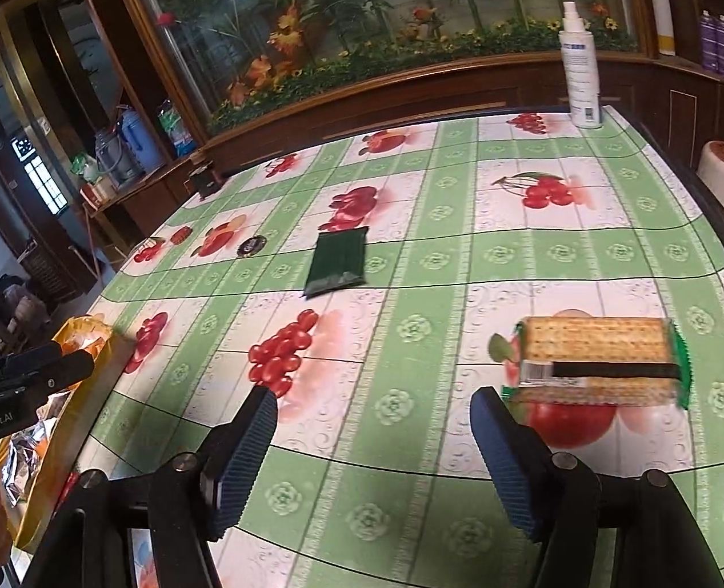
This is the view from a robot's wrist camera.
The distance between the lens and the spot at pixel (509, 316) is 0.209 m.
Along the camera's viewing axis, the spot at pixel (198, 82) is 1.215 m out.
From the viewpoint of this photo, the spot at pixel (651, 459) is 0.114 m away.
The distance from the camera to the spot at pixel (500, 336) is 0.202 m.
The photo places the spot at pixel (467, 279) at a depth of 0.245 m.
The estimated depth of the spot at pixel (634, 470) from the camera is 0.116 m.
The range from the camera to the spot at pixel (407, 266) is 0.278 m.
